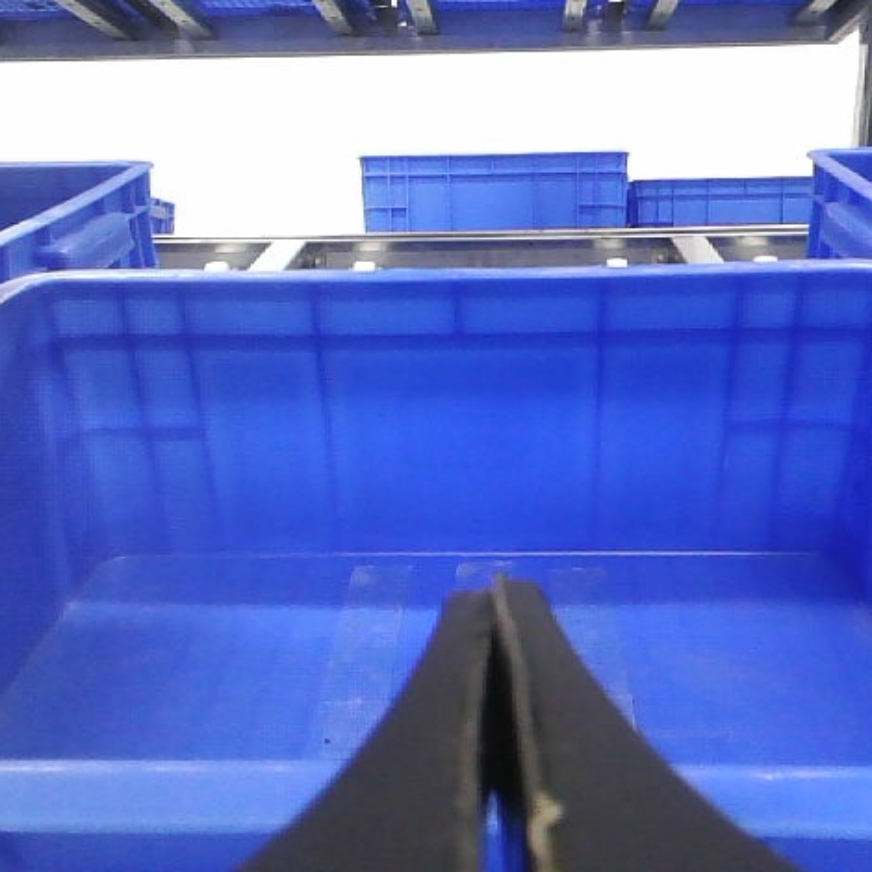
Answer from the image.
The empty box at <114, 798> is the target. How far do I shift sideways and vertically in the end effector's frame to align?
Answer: 2.7 inches left, then 2.2 inches down
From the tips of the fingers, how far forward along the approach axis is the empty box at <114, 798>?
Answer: 1.3 inches
